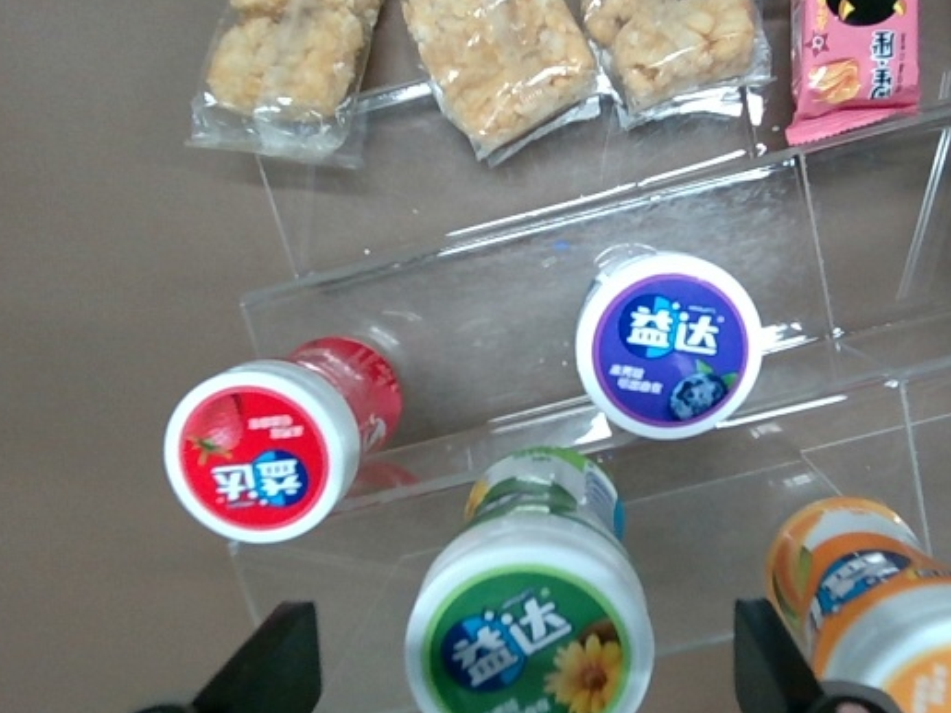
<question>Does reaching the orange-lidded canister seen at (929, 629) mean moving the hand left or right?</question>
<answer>Going by the photo, right.</answer>
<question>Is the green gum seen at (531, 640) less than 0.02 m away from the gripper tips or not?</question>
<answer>Yep.</answer>
